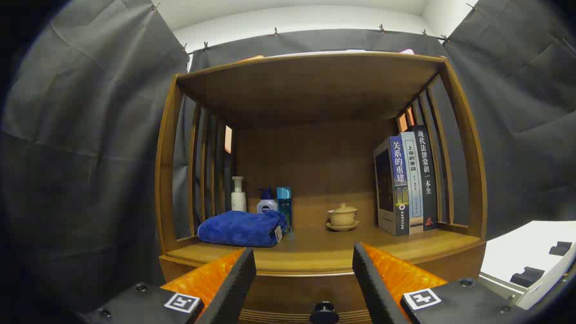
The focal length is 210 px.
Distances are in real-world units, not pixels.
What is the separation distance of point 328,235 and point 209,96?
479 millimetres

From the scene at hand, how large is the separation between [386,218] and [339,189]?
0.200 meters

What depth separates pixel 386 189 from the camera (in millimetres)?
458

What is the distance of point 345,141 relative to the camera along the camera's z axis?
2.133 ft

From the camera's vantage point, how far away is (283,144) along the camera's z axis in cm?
68.3

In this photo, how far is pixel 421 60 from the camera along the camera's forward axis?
1.026ft

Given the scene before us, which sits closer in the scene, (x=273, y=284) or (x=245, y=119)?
(x=273, y=284)

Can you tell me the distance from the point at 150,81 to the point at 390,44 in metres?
1.436

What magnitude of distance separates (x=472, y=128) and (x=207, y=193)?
60.0 cm

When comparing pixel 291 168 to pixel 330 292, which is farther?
pixel 291 168

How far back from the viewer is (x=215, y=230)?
40.5 cm

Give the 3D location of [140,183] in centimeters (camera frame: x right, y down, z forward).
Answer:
(-66.6, 10.6, 78.1)

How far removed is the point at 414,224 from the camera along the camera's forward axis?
0.376 metres

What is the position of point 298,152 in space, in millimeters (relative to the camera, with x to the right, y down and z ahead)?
(34, -33, 668)

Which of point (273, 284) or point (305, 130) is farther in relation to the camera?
point (305, 130)

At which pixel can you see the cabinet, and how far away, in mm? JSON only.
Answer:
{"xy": [312, 182], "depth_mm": 641}

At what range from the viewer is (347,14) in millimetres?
1303

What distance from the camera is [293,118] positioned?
63.8cm
